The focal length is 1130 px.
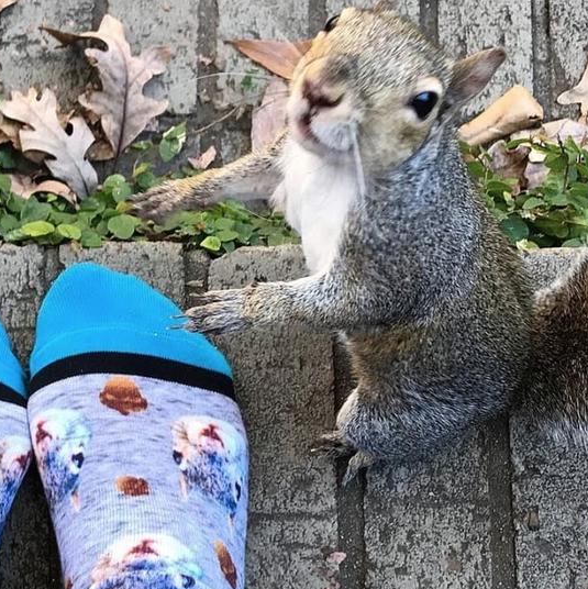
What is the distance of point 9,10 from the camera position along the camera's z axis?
2.04 metres

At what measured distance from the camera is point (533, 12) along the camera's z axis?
6.87 ft

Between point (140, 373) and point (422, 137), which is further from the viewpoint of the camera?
point (140, 373)

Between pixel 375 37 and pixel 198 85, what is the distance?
64 centimetres

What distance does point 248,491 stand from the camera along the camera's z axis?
185cm

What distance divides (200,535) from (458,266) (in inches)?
23.4

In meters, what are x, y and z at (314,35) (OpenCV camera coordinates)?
(0.04, -0.47, 2.05)

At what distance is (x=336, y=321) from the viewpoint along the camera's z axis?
171cm

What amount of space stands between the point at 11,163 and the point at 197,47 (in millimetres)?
398

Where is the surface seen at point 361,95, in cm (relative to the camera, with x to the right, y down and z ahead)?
(9, -25, 144)

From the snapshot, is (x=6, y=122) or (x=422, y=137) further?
(x=6, y=122)

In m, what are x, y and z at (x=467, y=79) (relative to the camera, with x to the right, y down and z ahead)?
(0.23, -0.28, 1.49)

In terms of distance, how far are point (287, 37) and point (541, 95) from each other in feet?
1.57

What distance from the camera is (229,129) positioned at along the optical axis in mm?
2041

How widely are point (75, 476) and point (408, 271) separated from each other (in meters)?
0.64

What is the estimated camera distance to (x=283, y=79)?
2.04 metres

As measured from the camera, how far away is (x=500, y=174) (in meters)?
2.04

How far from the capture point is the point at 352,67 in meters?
1.44

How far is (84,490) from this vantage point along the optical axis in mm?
1821

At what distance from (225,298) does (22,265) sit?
39cm
